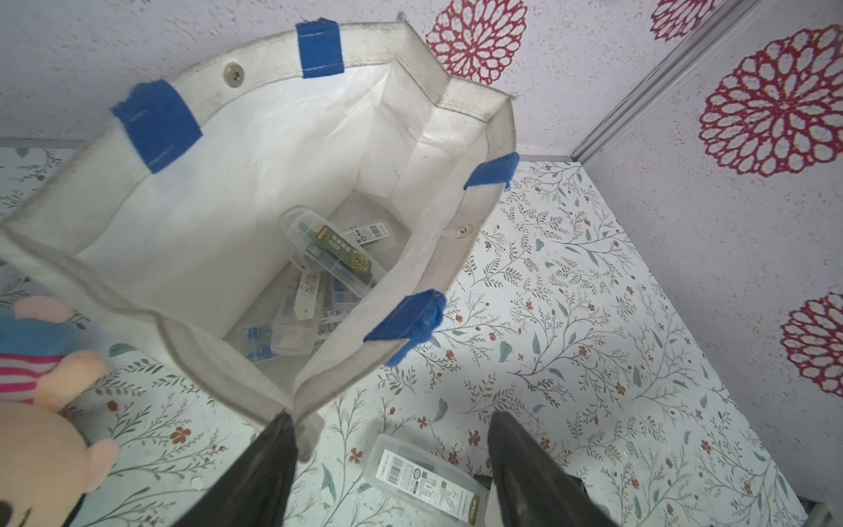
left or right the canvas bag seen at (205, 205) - Left.
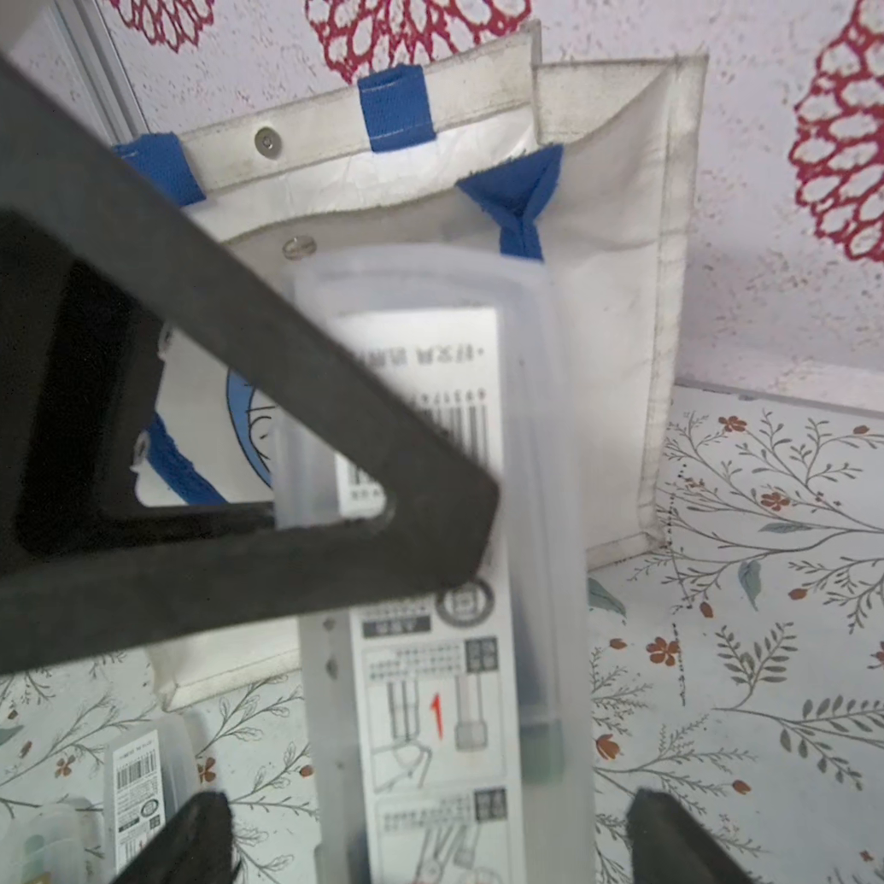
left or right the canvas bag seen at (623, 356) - Right.
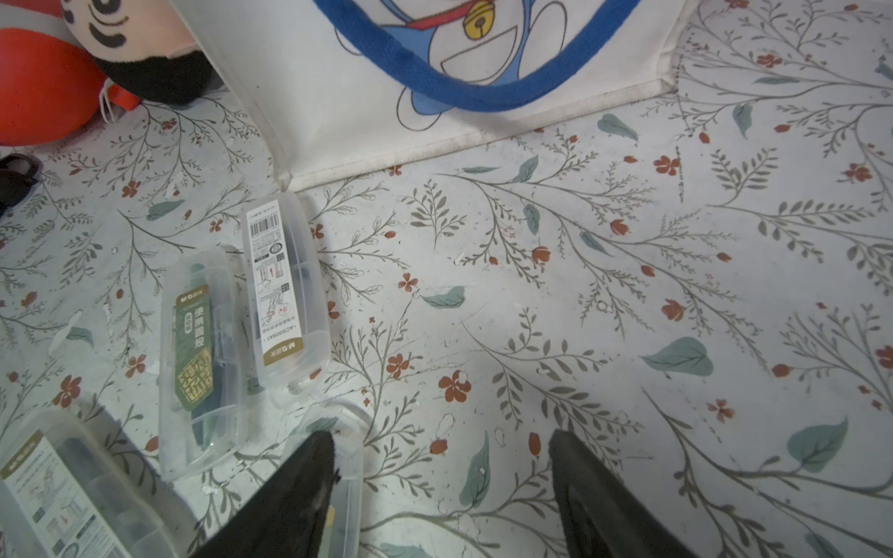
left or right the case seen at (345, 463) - Left.
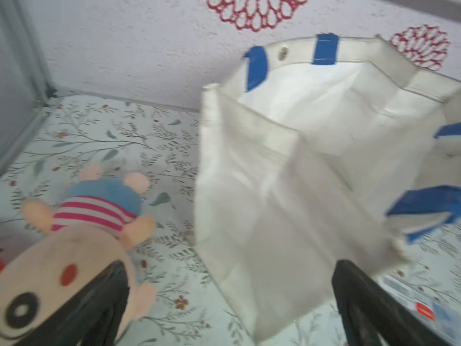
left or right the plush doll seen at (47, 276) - Left.
